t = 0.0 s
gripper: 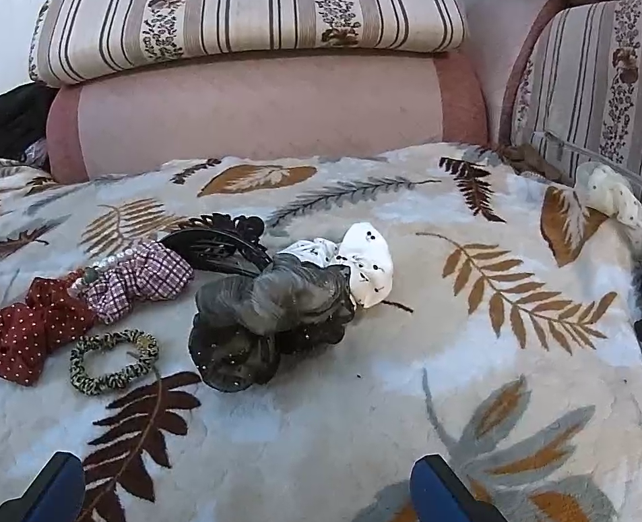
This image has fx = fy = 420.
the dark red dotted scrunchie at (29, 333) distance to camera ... 215 mm.
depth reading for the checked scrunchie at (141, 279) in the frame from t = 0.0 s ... 280 mm.
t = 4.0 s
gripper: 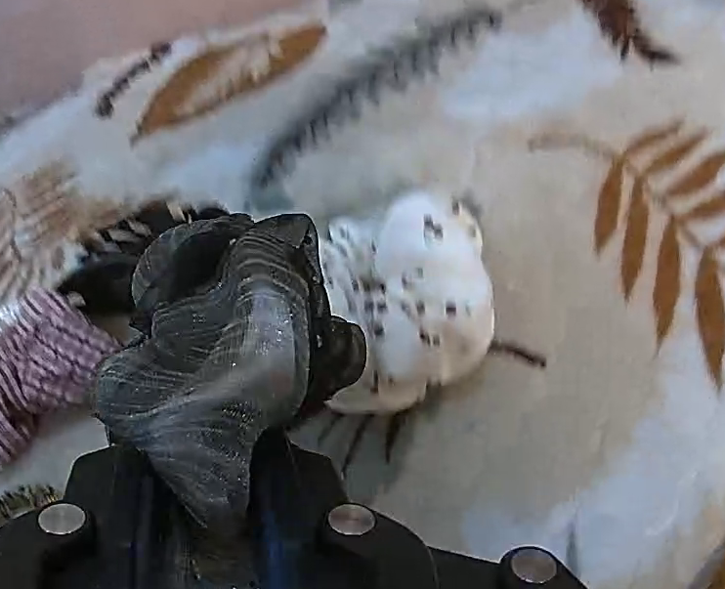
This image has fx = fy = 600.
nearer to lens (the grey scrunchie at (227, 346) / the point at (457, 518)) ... The grey scrunchie at (227, 346).
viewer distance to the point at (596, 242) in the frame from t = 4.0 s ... 222 mm.
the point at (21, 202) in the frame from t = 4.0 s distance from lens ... 362 mm.
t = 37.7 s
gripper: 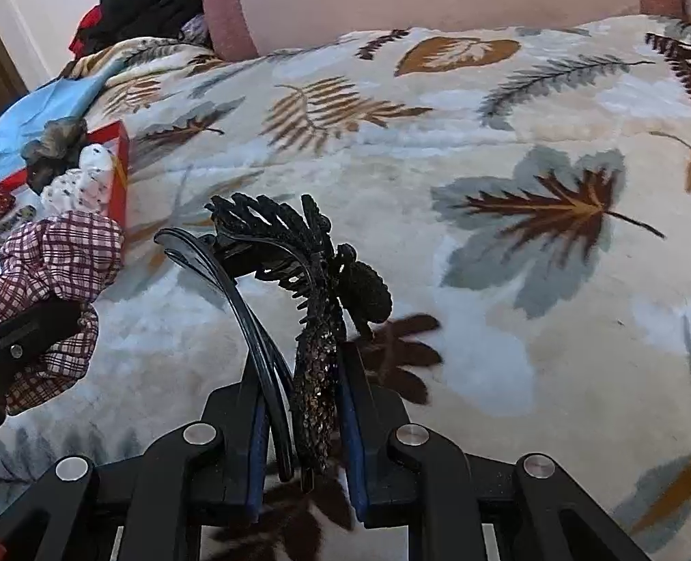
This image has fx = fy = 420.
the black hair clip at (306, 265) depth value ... 125 mm.
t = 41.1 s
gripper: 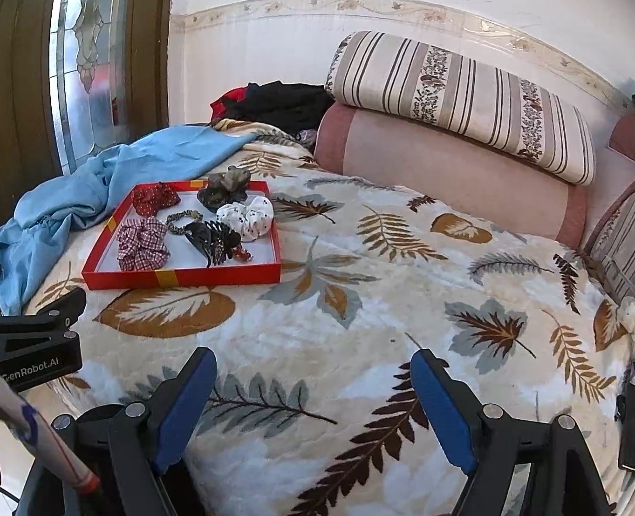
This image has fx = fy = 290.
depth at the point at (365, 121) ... 677 mm.
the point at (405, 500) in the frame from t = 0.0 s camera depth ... 158 mm.
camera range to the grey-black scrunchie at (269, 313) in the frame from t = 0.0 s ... 191 mm.
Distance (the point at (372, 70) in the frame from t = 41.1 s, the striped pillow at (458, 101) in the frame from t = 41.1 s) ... 226 mm.
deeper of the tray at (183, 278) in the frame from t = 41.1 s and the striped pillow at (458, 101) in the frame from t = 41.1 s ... The striped pillow.
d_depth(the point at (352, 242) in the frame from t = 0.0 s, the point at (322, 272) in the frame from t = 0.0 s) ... 89 mm.
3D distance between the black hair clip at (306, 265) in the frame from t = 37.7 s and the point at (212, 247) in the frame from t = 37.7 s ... 39 mm.
